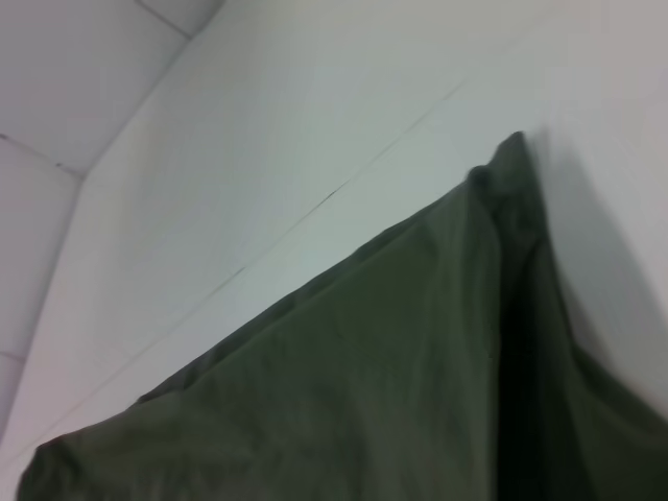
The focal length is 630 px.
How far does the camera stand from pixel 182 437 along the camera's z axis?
0.459 meters

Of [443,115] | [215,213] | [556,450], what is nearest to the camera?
[556,450]

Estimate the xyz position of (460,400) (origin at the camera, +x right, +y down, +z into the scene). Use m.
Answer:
(0.052, 0.063, 0.274)

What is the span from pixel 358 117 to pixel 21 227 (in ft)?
2.888

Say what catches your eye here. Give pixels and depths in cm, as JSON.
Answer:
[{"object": "shirt", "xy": [365, 387], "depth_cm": 32.9}]

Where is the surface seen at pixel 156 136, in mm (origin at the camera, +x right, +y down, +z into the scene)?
(-274, -176, 948)

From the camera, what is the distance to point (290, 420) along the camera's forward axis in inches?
14.46

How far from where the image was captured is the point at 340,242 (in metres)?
0.417

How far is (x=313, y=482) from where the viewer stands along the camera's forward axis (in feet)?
1.096

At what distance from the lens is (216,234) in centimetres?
60.0

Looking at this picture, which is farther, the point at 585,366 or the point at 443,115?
the point at 443,115

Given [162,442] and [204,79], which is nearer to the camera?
[162,442]

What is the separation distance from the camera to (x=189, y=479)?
43.3 cm

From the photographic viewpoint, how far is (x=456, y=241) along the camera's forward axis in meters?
0.311

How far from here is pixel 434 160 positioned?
375 mm

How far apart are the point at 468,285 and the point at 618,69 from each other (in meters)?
0.121

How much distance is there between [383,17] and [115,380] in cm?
43.7

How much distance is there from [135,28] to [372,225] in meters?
0.774
